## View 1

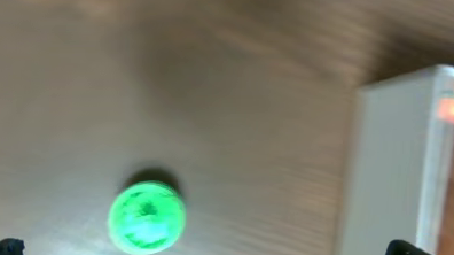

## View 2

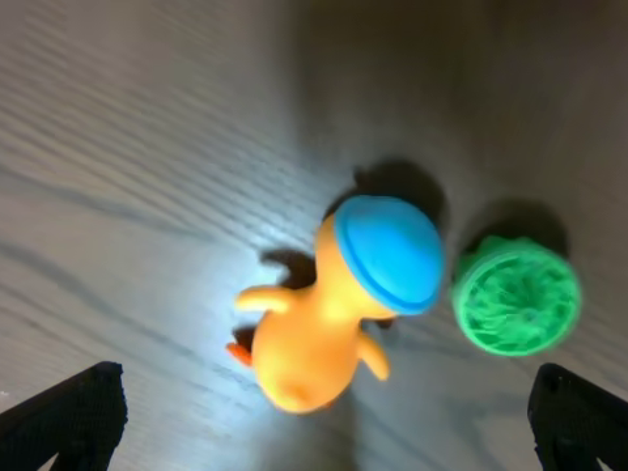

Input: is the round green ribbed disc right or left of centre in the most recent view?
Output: right
